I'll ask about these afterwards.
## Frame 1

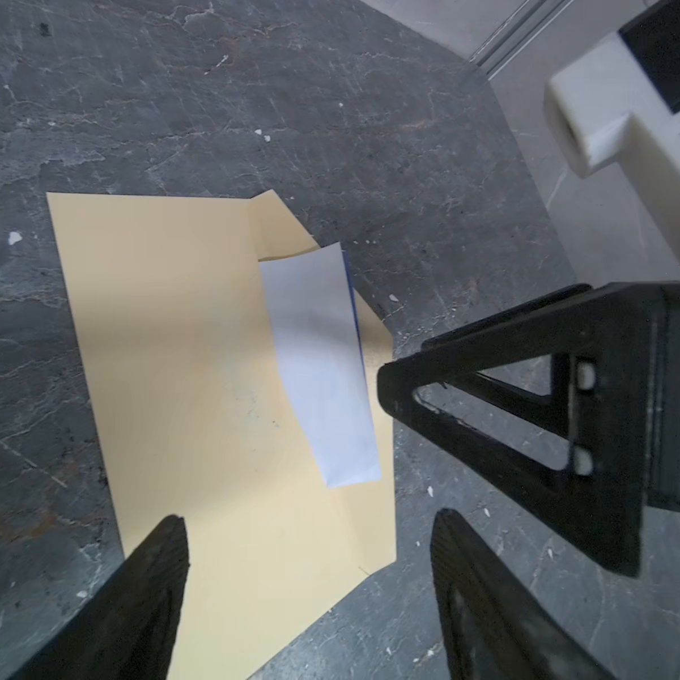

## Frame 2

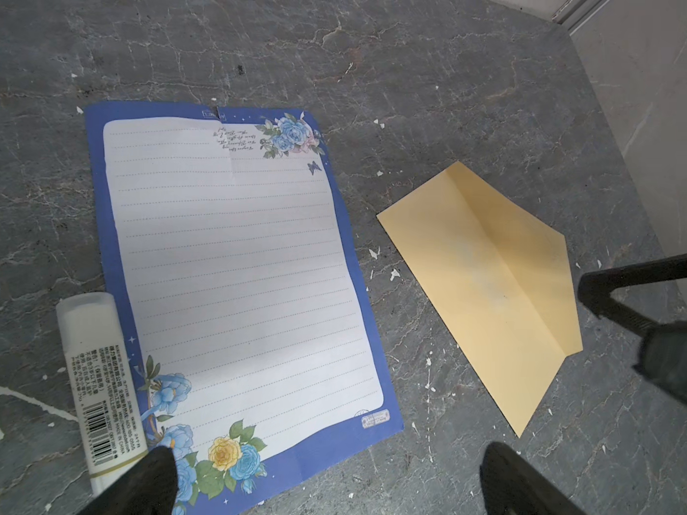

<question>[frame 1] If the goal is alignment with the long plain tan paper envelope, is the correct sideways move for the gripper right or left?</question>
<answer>left</answer>
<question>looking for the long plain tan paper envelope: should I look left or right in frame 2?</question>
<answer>right</answer>
